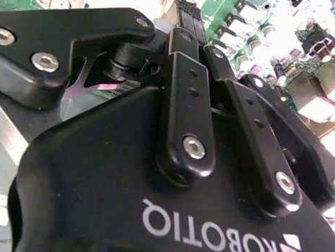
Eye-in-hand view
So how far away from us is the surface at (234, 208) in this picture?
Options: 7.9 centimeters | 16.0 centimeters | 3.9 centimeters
7.9 centimeters
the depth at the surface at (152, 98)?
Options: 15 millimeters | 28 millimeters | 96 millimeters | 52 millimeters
96 millimeters
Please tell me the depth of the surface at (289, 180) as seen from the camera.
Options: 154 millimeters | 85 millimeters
85 millimeters
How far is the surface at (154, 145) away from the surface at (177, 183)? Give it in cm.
1.3 centimeters
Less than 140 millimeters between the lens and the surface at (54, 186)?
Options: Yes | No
Yes
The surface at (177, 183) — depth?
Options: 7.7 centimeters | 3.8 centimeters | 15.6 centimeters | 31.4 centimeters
7.7 centimeters
